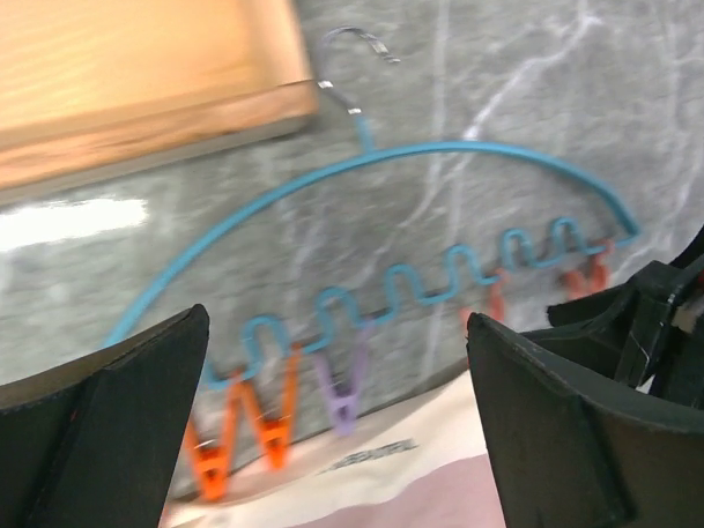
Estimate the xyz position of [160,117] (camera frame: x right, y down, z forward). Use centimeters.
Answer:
(-8.7, -6.6, 20.4)

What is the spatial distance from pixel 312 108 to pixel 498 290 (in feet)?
0.643

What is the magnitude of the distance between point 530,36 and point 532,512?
13.06 inches

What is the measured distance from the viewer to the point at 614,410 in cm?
7.2

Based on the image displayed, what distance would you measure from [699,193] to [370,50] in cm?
32.8

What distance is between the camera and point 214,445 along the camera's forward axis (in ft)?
0.906

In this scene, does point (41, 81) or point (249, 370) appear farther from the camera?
point (249, 370)

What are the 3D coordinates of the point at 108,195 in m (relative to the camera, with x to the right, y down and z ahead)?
(-0.133, -0.037, 0.247)

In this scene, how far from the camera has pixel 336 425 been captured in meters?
0.291

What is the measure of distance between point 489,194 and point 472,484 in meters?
0.219

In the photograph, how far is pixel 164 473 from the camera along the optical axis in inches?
4.62

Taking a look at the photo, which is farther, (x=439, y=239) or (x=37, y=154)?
(x=439, y=239)

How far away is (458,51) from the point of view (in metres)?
0.309

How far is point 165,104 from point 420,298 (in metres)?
0.198

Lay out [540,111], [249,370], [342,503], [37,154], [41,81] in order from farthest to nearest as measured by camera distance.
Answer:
[540,111]
[342,503]
[249,370]
[41,81]
[37,154]

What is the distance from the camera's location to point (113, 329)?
0.253m

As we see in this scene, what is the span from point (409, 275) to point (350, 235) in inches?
2.01

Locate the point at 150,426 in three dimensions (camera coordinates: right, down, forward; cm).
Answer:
(-4.9, 3.9, 10.8)

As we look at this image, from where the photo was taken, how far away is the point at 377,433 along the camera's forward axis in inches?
12.23

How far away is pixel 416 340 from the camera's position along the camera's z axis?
317 millimetres

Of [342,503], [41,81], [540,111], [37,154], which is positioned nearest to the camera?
[37,154]

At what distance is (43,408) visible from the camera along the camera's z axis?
0.072 meters

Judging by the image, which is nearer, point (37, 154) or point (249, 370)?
point (37, 154)
